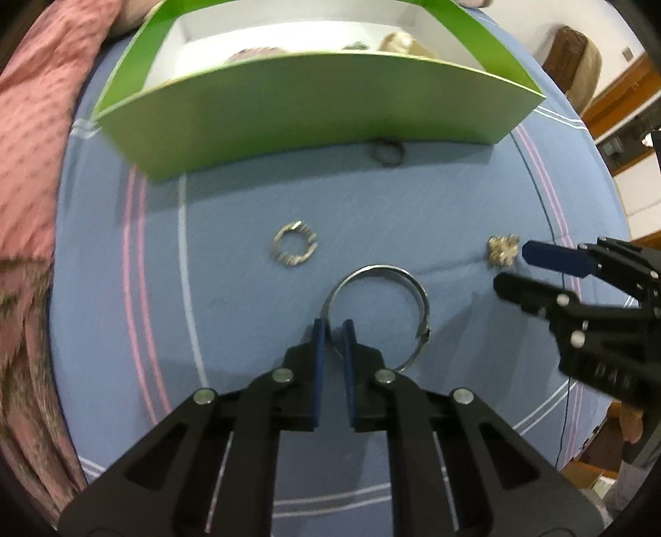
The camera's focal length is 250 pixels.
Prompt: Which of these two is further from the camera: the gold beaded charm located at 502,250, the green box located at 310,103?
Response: the gold beaded charm

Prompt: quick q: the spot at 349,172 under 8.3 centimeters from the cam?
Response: no

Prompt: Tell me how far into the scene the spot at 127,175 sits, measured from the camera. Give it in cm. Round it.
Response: 13 centimeters

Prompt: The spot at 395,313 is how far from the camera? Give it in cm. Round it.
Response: 14 centimeters

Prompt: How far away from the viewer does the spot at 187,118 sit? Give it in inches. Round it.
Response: 4 inches

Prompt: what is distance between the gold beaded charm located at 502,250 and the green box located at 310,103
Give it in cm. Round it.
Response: 15 centimeters

